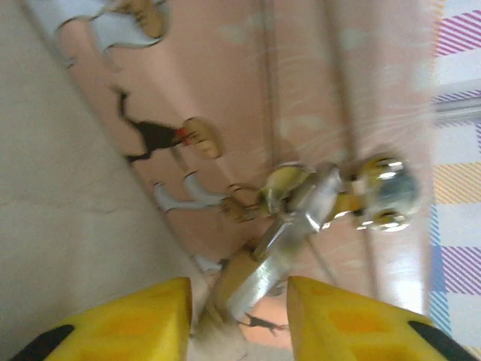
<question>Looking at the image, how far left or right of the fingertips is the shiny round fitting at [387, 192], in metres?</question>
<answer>Right 0.042 m</answer>
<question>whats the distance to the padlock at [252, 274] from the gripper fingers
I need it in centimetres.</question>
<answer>0.7 cm</answer>
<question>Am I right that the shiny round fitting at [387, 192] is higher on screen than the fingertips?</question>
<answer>Yes</answer>
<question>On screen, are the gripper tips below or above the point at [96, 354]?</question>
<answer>Above</answer>
